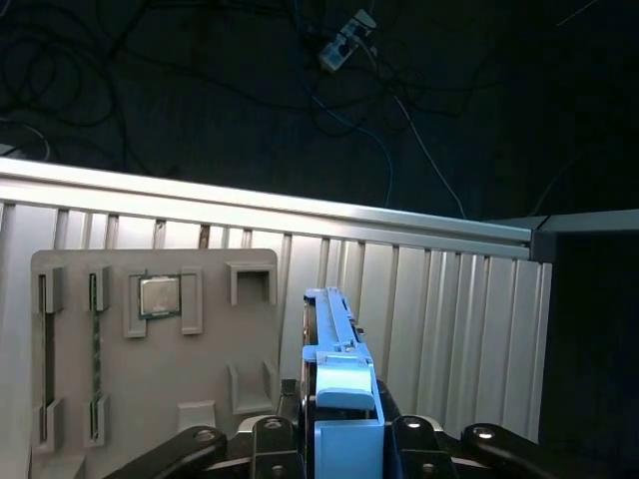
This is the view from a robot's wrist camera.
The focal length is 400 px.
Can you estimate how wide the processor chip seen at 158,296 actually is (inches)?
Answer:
1.3 in
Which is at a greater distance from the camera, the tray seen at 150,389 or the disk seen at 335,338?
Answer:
the tray
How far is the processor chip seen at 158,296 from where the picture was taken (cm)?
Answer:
34.4 cm
